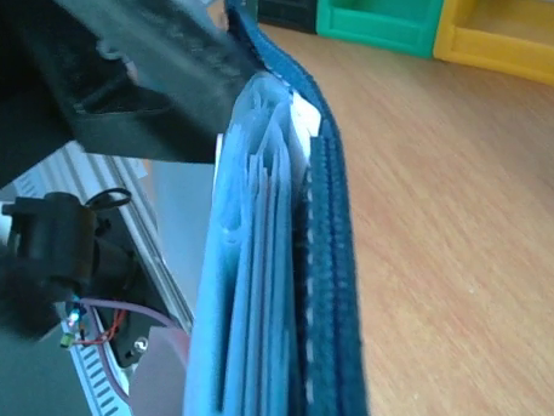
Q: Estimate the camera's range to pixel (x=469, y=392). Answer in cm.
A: 37.5
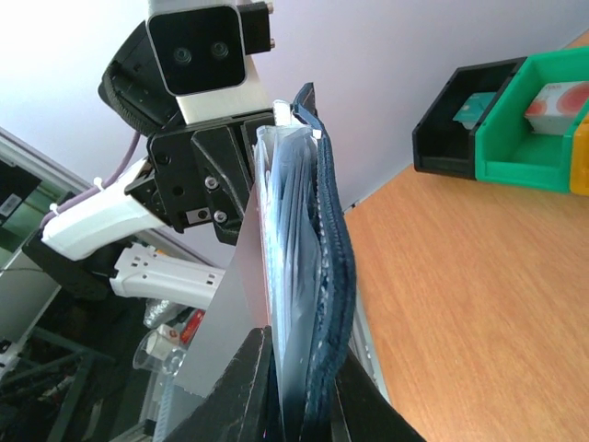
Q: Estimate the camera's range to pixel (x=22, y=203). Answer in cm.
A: 77.8
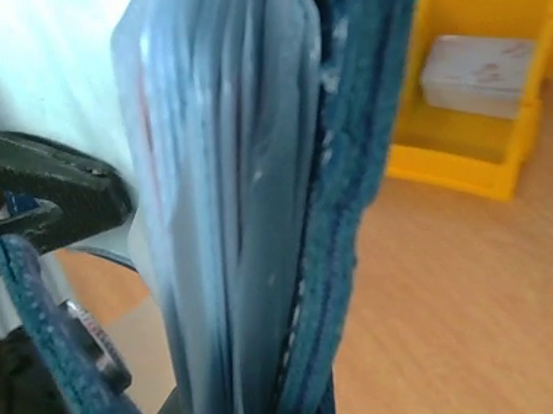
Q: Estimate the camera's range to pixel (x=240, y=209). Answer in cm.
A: 6.2
